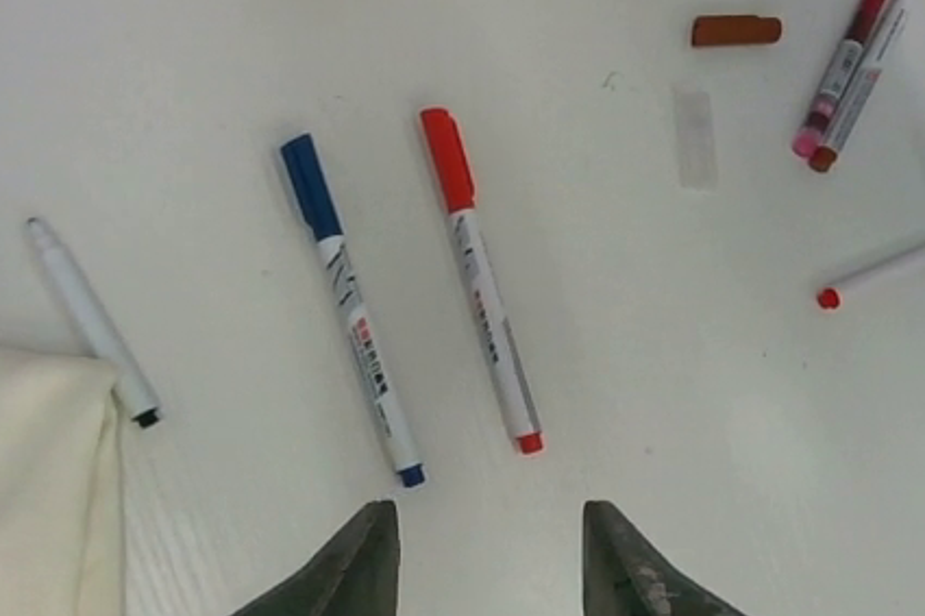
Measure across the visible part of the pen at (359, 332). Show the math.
Actual size ≈ 13.7 cm
Opposite edges: (294, 140), (411, 486)
Apparent size = √((411 - 294)² + (486 - 140)²) = 365 px
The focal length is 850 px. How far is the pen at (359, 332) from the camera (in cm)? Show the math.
Distance = focal length · actual size / apparent size = 850 · 13.7 / 365 = 31.9 cm
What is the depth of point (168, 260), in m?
0.312
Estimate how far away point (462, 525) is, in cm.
33.6
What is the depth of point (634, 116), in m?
0.363
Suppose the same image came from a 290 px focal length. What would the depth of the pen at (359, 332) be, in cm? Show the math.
Distance = focal length · actual size / apparent size = 290 · 13.7 / 365 = 10.9 cm
